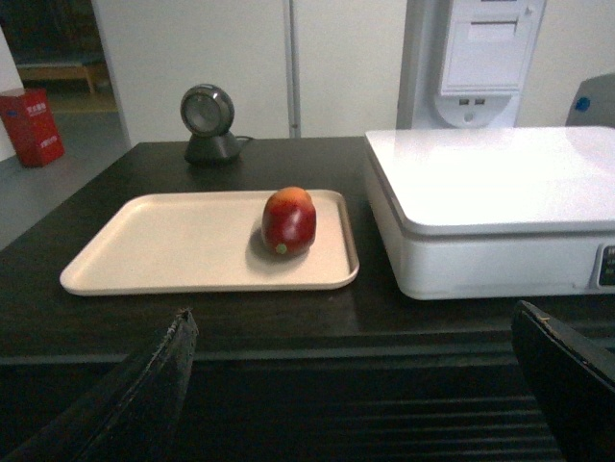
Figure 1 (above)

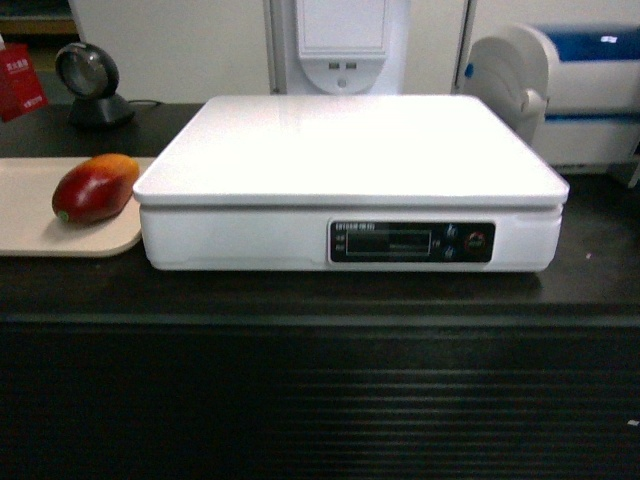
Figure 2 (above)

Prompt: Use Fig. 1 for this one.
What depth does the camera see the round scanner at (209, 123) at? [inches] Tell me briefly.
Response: Estimated at 26.7in.

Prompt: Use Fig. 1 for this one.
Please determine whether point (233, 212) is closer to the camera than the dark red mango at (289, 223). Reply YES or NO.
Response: NO

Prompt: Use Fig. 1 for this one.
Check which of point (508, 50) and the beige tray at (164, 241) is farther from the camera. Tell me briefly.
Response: That would be point (508, 50).

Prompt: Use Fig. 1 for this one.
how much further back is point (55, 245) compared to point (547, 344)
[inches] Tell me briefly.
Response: My estimate is 14.9in.

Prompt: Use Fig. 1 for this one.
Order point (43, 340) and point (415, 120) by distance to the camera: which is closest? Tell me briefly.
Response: Pretty sure it's point (43, 340).

